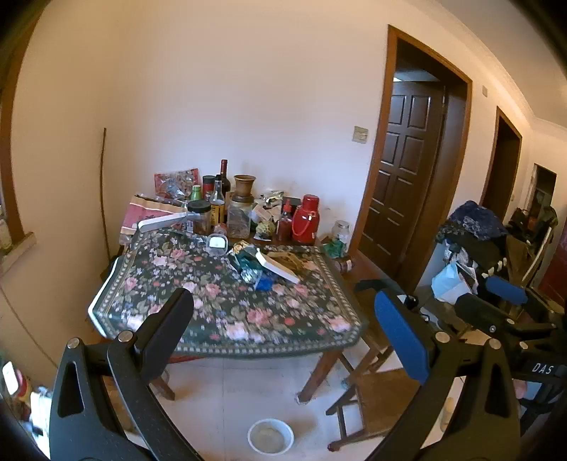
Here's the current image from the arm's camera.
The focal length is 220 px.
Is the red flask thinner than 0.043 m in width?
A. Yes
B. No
B

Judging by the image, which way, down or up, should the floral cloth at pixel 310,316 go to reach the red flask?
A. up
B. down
A

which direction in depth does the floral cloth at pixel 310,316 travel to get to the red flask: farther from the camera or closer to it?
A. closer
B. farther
B

